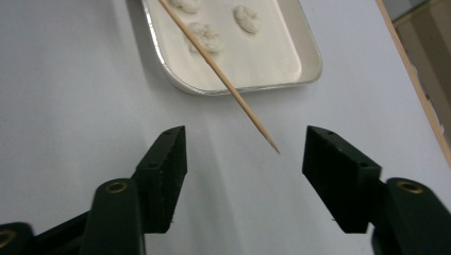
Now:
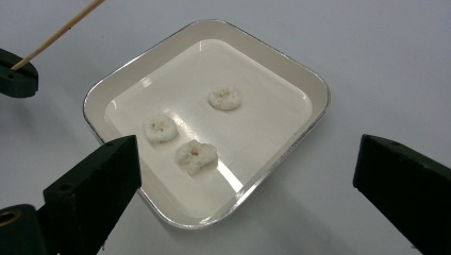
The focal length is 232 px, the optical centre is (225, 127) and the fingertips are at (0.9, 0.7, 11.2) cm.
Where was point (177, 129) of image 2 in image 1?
[198, 8]
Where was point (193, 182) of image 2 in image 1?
[189, 57]
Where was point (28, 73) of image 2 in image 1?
out of view
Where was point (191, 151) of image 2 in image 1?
[205, 32]
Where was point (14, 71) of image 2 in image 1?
out of view
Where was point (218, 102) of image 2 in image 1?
[243, 17]
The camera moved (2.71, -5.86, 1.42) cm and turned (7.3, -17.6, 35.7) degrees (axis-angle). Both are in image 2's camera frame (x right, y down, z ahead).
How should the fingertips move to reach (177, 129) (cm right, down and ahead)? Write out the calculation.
In image 1: (198, 8)
Lens distortion: small
With the camera's turn undone = (198, 8) rotated by (-7.3, 17.6, -35.7) degrees = (214, 59)
Parallax in y = 59 − 129 = -70 px
Pixels from centre = 59 − 127 = -68 px
Depth = (focal length × move down − pixels from centre × move ahead) ÷ parallax = (232 × (-5.86) − (-68) × 1.42) ÷ (-70) = (-1359.52 − (-96.56)) ÷ (-70) = -1262.96 ÷ (-70) = 18.0 cm
Right of the camera = (x − centre x) × depth ÷ focal length = (177 − 225) × 18.0 ÷ 232 = -3.7 cm
Down from the camera = (y − centre y) × depth ÷ focal length = (129 − 127) × 18.0 ÷ 232 = 0.2 cm
Offset = (right, down, depth) − fingertips = (-3.7, 0.2, 18.0) − (0.9, 0.7, 11.2) = (-4.6, -0.5, 6.8) cm
Between the fingers? no
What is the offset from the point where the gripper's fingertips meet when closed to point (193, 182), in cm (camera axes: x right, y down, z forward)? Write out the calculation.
In image 1: (189, 57)
Lens distortion: small
With the camera's turn undone = (189, 57) rotated by (-7.3, 17.6, -35.7) degrees = (233, 99)
Parallax in y = 99 − 182 = -83 px
Pixels from centre = 99 − 127 = -28 px
Depth = (focal length × move down − pixels from centre × move ahead) ÷ parallax = (232 × (-5.86) − (-28) × 1.42) ÷ (-83) = (-1359.52 − (-39.76)) ÷ (-83) = -1319.76 ÷ (-83) = 15.9 cm
Right of the camera = (x − centre x) × depth ÷ focal length = (193 − 225) × 15.9 ÷ 232 = -2.2 cm
Down from the camera = (y − centre y) × depth ÷ focal length = (182 − 127) × 15.9 ÷ 232 = 3.8 cm
Offset = (right, down, depth) − fingertips = (-2.2, 3.8, 15.9) − (0.9, 0.7, 11.2) = (-3.1, 3.1, 4.7) cm
Between the fingers? no
